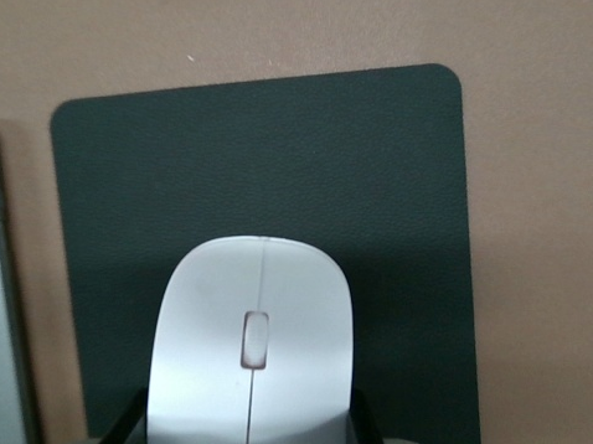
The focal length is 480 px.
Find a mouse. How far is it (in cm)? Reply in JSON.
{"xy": [252, 375], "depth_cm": 13.6}
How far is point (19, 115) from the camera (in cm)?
19.3
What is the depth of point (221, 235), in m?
0.193
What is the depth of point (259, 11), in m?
0.188
